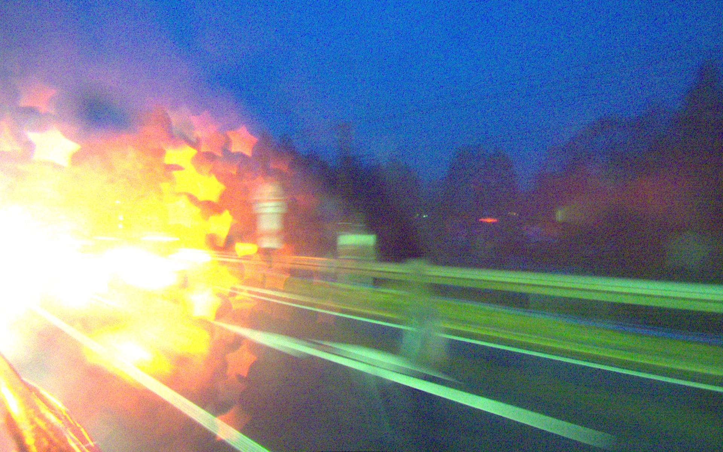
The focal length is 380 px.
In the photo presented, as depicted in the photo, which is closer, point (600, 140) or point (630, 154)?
point (630, 154)

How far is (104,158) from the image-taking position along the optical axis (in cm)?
6616

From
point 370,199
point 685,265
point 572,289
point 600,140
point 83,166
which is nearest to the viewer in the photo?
point 572,289

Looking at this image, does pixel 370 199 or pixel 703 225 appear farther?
pixel 703 225

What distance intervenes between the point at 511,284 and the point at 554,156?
143 ft

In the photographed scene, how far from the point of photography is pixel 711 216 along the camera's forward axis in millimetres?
33735

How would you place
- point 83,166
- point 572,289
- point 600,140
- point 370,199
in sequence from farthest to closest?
point 83,166 > point 600,140 > point 370,199 > point 572,289

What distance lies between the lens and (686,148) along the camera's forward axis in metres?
37.3

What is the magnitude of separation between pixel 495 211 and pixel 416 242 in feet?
19.0

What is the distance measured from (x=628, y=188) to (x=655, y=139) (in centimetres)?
504

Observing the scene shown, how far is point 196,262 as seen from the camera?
7369mm

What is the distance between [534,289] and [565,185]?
3944cm

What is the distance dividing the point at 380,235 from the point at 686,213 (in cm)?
3307

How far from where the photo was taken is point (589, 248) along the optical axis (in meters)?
43.4

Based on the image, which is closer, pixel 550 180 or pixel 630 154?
pixel 630 154

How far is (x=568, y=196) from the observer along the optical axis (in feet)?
147

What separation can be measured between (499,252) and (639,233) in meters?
27.7

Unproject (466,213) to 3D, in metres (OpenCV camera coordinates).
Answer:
(6.20, -0.63, 21.07)

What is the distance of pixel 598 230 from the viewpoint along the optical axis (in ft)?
121

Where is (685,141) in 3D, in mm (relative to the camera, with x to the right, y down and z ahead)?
(31765, -7826, 36152)

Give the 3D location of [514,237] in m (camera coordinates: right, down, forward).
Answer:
(7.85, 0.64, 18.58)

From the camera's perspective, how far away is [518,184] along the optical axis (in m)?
19.0

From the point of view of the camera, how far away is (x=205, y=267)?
7.49 meters
